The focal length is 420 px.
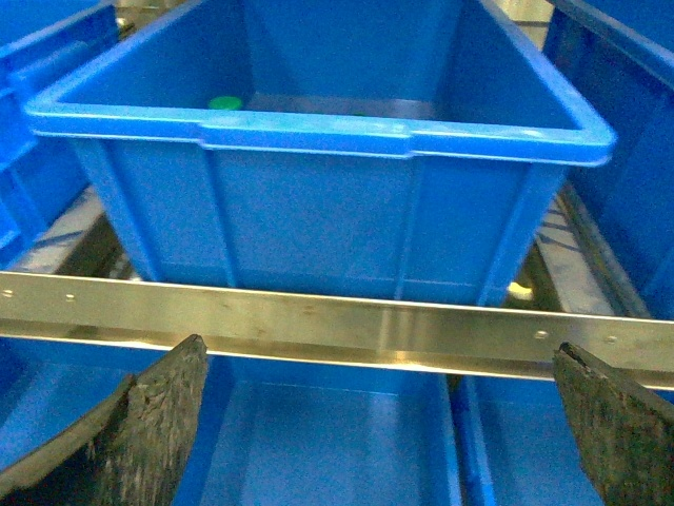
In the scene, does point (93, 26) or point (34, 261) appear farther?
point (93, 26)

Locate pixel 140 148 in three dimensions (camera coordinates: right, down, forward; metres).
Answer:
(-0.124, -0.070, 0.264)

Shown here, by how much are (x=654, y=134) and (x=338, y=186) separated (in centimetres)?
30.0

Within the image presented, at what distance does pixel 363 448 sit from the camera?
0.80 meters

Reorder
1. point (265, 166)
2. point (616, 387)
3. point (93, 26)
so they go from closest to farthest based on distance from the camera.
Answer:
1. point (616, 387)
2. point (265, 166)
3. point (93, 26)

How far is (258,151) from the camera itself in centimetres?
25.4

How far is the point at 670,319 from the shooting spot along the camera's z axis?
347 mm

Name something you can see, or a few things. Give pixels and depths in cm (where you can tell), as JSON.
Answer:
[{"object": "green cap", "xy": [223, 102]}, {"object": "steel bar", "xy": [337, 322], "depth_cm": 31.0}]

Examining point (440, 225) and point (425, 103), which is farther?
point (425, 103)

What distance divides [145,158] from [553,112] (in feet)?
0.89

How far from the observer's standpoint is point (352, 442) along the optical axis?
2.636 feet

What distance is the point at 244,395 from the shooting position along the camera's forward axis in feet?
2.82

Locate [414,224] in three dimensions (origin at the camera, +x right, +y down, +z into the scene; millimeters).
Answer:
(52, -23, 284)

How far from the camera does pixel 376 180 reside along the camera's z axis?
0.859 feet

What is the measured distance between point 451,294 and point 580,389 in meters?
0.25

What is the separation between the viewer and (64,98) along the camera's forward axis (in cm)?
26.9

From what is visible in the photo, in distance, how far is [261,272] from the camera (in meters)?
0.33

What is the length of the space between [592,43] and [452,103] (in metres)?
0.17
